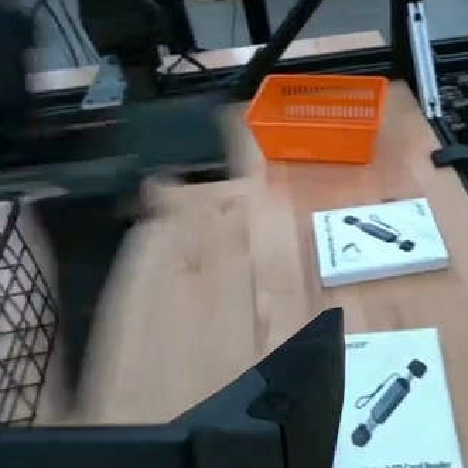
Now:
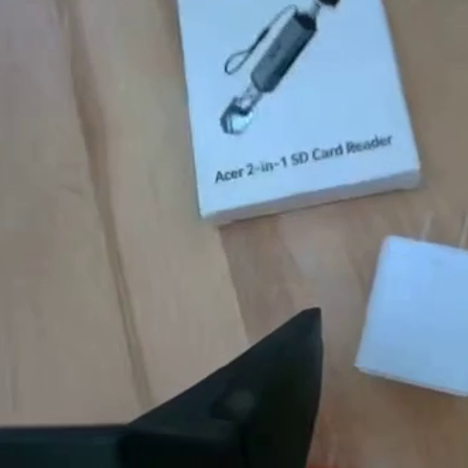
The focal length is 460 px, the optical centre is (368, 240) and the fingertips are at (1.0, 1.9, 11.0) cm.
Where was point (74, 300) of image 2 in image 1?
out of view
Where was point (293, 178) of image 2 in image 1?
out of view
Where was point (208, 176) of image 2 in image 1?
out of view
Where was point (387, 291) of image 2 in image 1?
out of view
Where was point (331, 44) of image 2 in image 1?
[417, 401]
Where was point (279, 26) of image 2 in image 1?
[389, 384]
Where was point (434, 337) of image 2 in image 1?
out of view
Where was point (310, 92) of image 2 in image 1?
[405, 428]
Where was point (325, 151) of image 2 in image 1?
[412, 466]
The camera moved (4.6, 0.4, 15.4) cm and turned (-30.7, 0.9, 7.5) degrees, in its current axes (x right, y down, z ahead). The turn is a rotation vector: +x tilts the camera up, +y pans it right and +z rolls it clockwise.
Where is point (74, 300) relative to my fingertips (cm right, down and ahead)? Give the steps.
Same point in image 1: out of view, so can't triangulate
Depth ~ 17.9 cm
Right of the camera ~ -11.6 cm
Down from the camera ~ 2.4 cm
From the fingertips = (right, down, depth) - fingertips = (-11.6, 2.4, 17.9) - (1.0, 1.9, 11.0) = (-12.6, 0.5, 6.9) cm
Is that point where the fingertips would close? no
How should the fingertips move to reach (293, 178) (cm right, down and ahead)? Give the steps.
Same point in image 1: out of view, so can't triangulate
Depth ~ 16.6 cm
Right of the camera = (x - centre x) * depth / focal length = (293 - 368) * 16.6 / 460 = -2.7 cm
Down from the camera = (y - centre y) * depth / focal length = (178 - 240) * 16.6 / 460 = -2.2 cm
From the fingertips = (right, down, depth) - fingertips = (-2.7, -2.2, 16.6) - (1.0, 1.9, 11.0) = (-3.7, -4.1, 5.6) cm
Is that point where the fingertips would close? no
